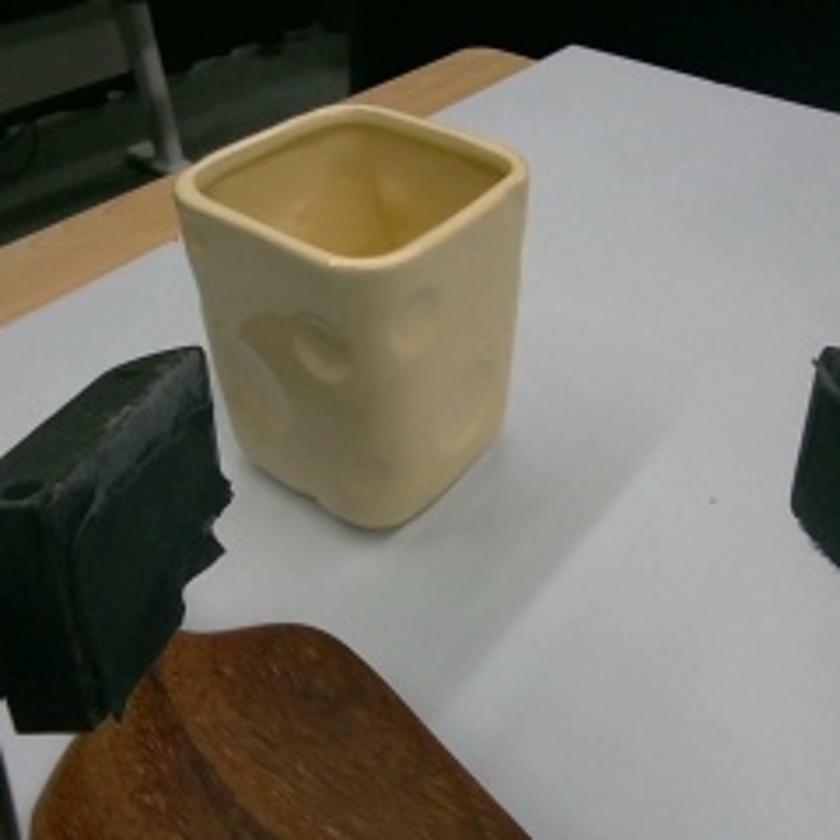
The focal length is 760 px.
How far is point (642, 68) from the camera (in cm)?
57.2
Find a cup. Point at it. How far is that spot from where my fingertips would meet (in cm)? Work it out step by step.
Where the fingertips would meet: at (523, 434), depth: about 11.2 cm
Cup: at (355, 215), depth: about 27.0 cm
Ahead = object depth - fingertip depth = 27.0 - 11.2 = 15.8 cm
Right of the fingertips: about -4.6 cm
Down from the fingertips: about -7.5 cm
Straight-line distance = sqrt(ahead^2 + right^2 + down^2) = sqrt(15.8^2 + (-4.6)^2 + (-7.5)^2) = 18.1 cm
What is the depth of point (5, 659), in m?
0.071
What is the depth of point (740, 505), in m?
0.276
